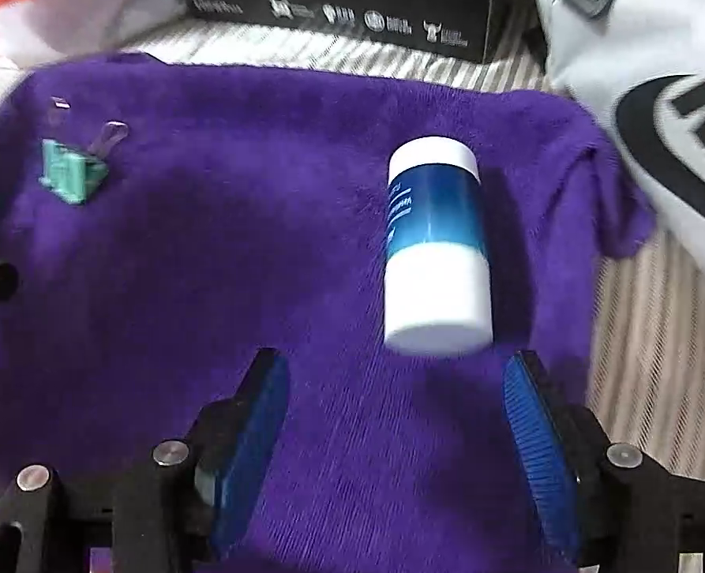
The distance between the lens and pixel [181, 168] is 22.8 centimetres.
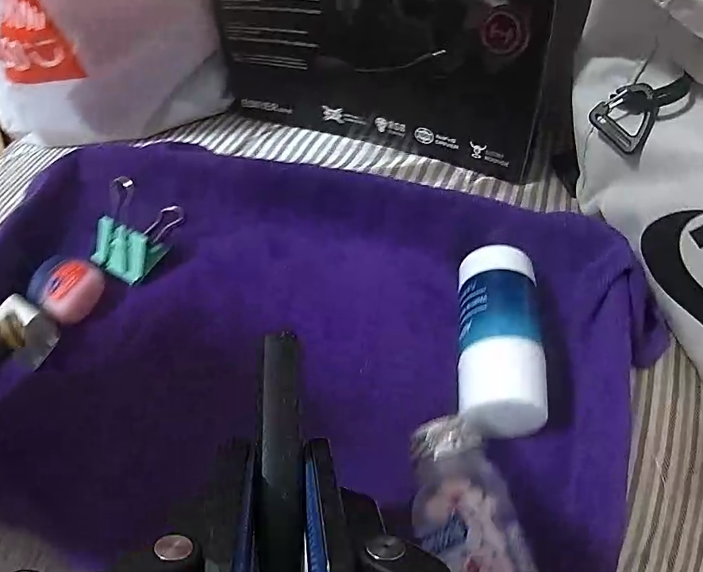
The distance between the lens and pixel [64, 101] is 28.2 centimetres.
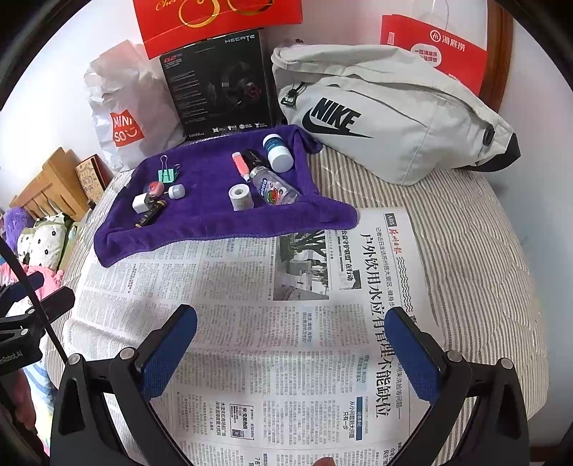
The distance between the lens and pixel [398, 268] is 23.2 centimetres.
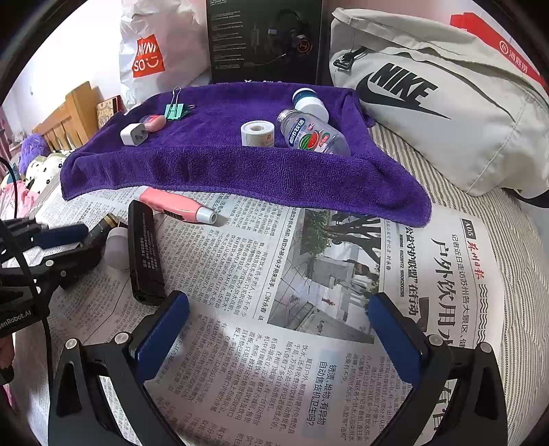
The distance between the lens and pixel [164, 225] is 14.1 centimetres.
